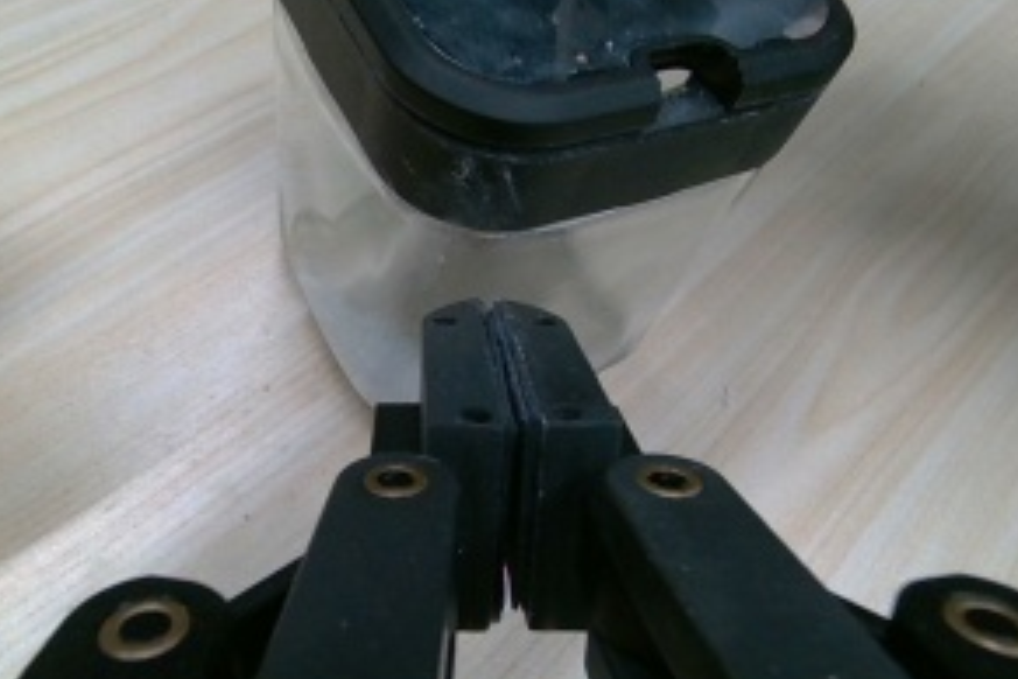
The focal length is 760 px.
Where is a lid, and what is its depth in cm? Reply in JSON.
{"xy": [564, 78], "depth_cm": 9.9}
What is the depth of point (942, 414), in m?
0.188
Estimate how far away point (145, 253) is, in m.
0.176
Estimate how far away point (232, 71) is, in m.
0.212
